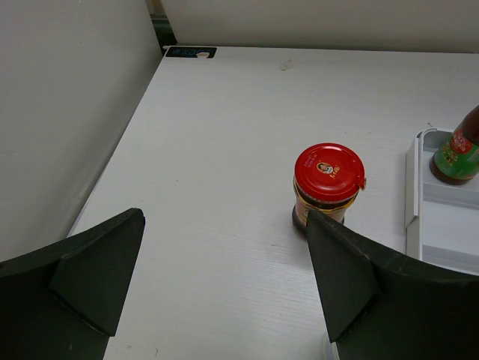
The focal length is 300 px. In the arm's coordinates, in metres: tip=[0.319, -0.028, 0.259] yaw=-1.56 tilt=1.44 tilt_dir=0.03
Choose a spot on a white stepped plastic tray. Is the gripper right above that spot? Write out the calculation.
White stepped plastic tray: at (441, 219)
Where the gripper would land: (252, 303)
Gap right in the picture ≈ 0.244 m
Gap up in the picture ≈ 0.092 m
Picture right, in the arm's axes = (cos(yaw), sin(yaw)) = (cos(-1.56), sin(-1.56)) = (0.011, -1.000)
Picture up, in the arm's axes = (-sin(yaw), cos(yaw)) = (1.000, 0.011)
Move = gap right · picture right + gap up · picture up = 0.244 · (0.011, -1.000) + 0.092 · (1.000, 0.011) = (0.095, -0.243) m
New position = tip + move = (0.319, -0.028) + (0.095, -0.243) = (0.414, -0.271) m
Distance to move = √(0.095² + (-0.243)²) = 0.261 m
Lined up (within 0.02 m)? 0.261 ≥ 0.02, so no
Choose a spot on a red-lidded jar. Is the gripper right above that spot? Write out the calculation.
Red-lidded jar: at (330, 178)
Where the gripper would land: (252, 303)
Gap right in the picture ≈ 0.085 m
Gap up in the picture ≈ 0.087 m
Picture right, in the arm's axes = (cos(yaw), sin(yaw)) = (cos(-1.56), sin(-1.56)) = (0.011, -1.000)
Picture up, in the arm's axes = (-sin(yaw), cos(yaw)) = (1.000, 0.011)
Move = gap right · picture right + gap up · picture up = 0.085 · (0.011, -1.000) + 0.087 · (1.000, 0.011) = (0.088, -0.084) m
New position = tip + move = (0.319, -0.028) + (0.088, -0.084) = (0.407, -0.112) m
Distance to move = √(0.088² + (-0.084)²) = 0.122 m
Lined up (within 0.02 m)? 0.122 ≥ 0.02, so no
